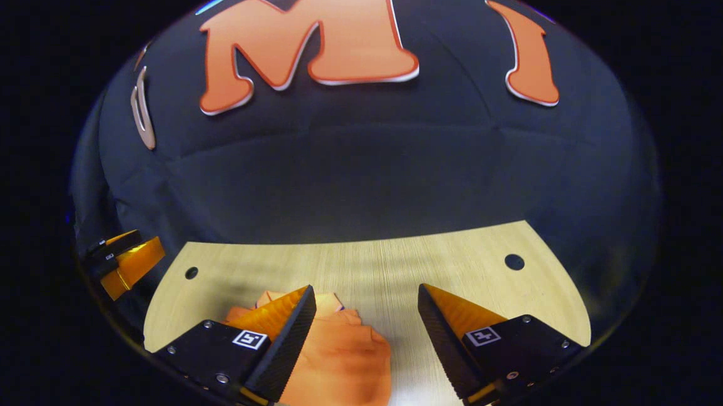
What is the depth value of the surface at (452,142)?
29.0 cm
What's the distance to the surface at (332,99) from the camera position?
24.7 cm
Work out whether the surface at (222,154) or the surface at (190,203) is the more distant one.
the surface at (190,203)
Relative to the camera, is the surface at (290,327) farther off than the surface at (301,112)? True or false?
false
